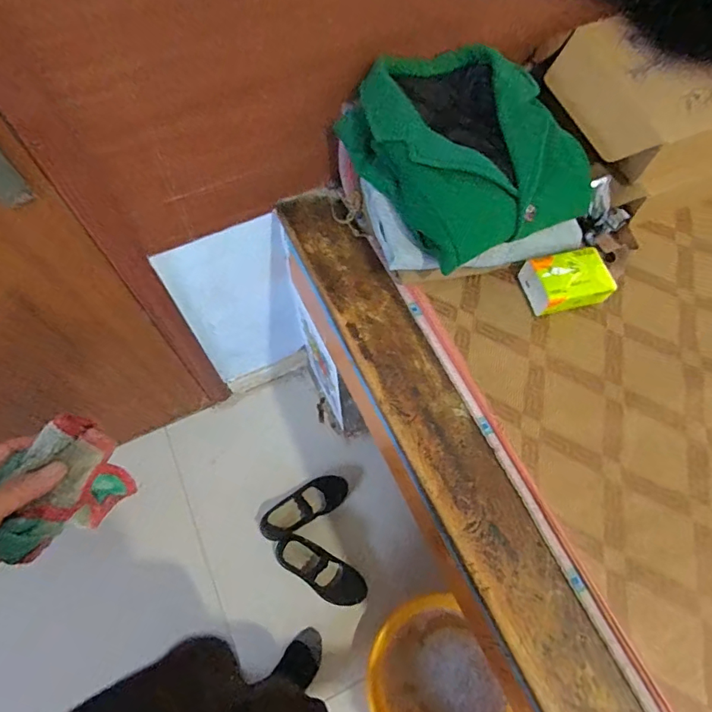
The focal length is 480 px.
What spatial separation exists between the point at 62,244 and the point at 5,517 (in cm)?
54.0

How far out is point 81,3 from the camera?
1.799 ft

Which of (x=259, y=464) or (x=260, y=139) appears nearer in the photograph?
(x=260, y=139)

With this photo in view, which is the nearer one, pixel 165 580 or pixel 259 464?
pixel 165 580

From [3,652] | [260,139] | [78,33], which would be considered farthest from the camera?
[3,652]

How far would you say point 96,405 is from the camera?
1.135 m

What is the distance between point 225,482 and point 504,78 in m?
1.124

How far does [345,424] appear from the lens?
1.354 m

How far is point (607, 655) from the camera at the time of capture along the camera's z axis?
0.557 meters

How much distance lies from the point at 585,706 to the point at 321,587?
0.709 m

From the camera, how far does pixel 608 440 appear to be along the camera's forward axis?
2.314 ft

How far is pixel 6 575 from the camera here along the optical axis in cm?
104.2

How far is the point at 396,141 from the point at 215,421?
3.139ft

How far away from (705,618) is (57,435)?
742 millimetres

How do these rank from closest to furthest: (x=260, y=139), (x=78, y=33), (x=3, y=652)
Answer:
(x=78, y=33) → (x=260, y=139) → (x=3, y=652)

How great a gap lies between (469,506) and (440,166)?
48.0cm

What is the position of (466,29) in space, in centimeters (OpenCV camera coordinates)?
(18.1, -53.5, 78.3)

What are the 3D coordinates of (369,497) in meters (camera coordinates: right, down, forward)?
(0.036, 0.378, 1.282)

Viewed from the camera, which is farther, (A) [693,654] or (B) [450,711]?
(B) [450,711]

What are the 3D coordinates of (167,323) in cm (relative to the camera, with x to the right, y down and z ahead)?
(-40.9, -7.2, 103.9)

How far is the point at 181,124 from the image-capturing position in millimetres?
713

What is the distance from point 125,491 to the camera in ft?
1.375

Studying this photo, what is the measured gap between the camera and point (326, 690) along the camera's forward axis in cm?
107.0
